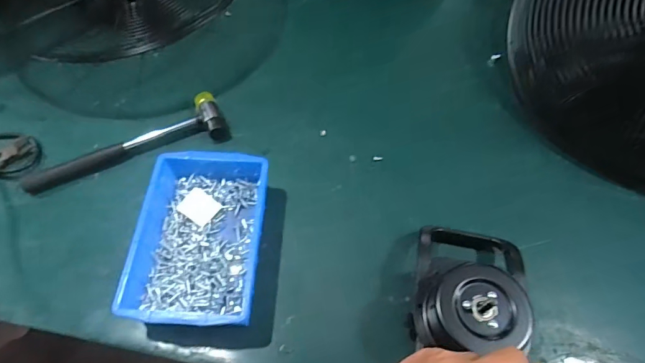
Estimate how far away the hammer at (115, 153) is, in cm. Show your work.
Opposite edges: (31, 194), (218, 106)
Physical size parallel to the image plane: about 28.5 cm
Size in pixels = sqrt((218 - 31)^2 + (194 - 106)^2) = 207 px
Focal length: about 410 px
Distance from the camera = focal length * physical size / size in pixels = 410 * 28.5 / 207 = 56.4 cm
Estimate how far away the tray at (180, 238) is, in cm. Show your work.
Opposite edges: (189, 151), (189, 325)
Physical size parallel to the image plane: about 20.5 cm
Size in pixels = 325 - 151 = 174 px
Distance from the camera = focal length * physical size / size in pixels = 410 * 20.5 / 174 = 48.3 cm
